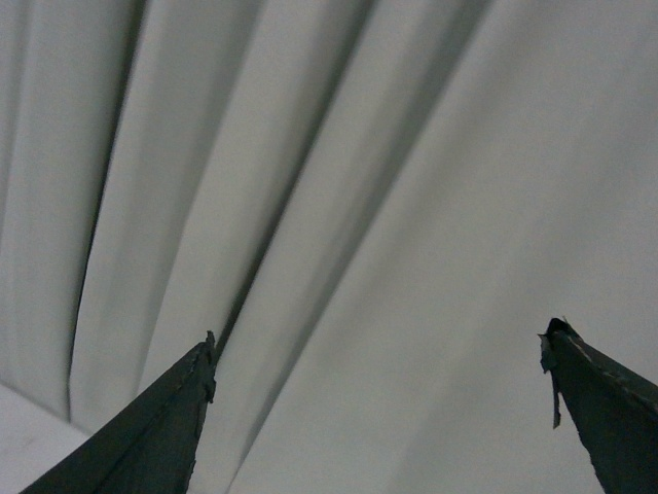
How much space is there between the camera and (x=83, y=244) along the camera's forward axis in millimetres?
410

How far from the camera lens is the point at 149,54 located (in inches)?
12.53

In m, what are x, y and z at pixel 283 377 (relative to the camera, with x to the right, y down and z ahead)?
(-0.043, 0.116, 0.379)

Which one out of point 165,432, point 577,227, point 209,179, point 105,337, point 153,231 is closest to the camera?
point 165,432

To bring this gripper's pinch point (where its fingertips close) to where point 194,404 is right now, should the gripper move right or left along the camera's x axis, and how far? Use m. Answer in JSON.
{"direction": "left", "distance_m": 0.037}

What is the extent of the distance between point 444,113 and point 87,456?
11.06 inches

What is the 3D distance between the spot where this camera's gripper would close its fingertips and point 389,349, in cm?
25.6

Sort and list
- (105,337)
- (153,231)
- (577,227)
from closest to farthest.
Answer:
(577,227) → (153,231) → (105,337)

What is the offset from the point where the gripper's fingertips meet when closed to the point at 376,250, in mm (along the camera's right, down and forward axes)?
(29, -24, 220)

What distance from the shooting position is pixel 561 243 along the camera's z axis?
29.9 centimetres

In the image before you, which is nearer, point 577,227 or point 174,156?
point 577,227

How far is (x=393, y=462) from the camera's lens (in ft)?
1.236

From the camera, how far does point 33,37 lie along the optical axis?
0.338 meters

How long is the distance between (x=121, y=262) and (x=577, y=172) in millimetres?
392

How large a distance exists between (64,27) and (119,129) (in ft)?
0.285

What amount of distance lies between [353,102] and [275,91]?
2.25 inches

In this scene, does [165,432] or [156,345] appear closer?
[165,432]

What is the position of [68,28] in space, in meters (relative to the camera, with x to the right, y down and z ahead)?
(-0.214, -0.183, 0.333)

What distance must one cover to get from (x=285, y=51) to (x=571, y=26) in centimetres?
18.7

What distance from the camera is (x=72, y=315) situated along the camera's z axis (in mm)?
436

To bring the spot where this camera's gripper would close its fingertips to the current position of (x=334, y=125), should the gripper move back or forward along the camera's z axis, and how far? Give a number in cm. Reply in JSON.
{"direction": "forward", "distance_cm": 19.4}

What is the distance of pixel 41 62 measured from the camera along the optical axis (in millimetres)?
345

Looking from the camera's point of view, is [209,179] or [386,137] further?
[209,179]

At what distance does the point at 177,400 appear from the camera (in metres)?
0.080

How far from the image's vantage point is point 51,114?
14.22 inches

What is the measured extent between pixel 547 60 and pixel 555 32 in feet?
0.055

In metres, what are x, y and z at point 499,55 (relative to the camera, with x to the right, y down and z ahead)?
(0.112, -0.130, 0.269)
